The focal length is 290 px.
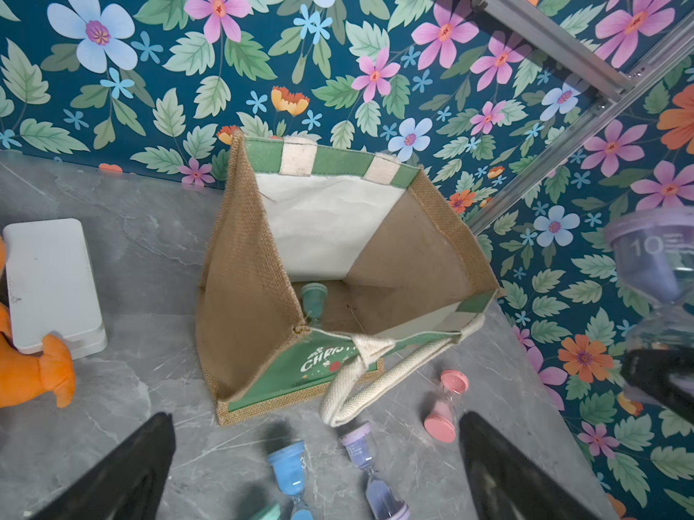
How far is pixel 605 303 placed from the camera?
2.064ft

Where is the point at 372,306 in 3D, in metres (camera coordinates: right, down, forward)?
(0.039, 0.072, 0.490)

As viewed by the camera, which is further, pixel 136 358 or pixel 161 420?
pixel 136 358

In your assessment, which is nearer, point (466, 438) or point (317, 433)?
point (466, 438)

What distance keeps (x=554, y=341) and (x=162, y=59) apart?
35.11 inches

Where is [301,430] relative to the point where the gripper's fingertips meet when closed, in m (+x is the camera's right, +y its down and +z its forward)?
(-0.050, 0.152, 0.269)

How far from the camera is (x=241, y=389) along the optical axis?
0.247m

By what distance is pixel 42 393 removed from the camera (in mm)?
258

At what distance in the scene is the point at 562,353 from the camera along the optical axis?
27.15 inches

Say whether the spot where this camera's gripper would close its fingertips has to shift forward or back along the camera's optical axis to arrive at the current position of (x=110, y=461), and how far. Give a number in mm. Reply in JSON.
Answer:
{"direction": "back", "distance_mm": 29}

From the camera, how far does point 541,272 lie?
722mm

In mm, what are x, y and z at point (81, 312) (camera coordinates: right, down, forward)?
(-265, 49, 266)

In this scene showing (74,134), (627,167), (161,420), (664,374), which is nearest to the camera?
(161,420)

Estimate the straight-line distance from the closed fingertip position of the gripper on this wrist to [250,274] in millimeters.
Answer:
137

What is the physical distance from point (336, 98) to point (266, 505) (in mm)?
530

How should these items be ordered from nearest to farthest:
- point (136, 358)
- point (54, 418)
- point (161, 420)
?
point (161, 420) < point (54, 418) < point (136, 358)

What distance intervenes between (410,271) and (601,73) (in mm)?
499

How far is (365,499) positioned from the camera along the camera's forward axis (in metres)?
0.358

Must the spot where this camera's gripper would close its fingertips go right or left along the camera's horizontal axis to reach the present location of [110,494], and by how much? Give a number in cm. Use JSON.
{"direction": "left", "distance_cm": 4.4}

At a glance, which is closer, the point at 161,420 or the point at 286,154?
the point at 161,420

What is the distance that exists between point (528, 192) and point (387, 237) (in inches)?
20.04

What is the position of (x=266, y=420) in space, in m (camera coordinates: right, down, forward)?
(-0.101, 0.185, 0.349)

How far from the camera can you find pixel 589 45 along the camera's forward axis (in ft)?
1.767

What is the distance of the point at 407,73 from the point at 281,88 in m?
0.208

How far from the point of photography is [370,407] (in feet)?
1.401

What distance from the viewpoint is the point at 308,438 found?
1.190ft
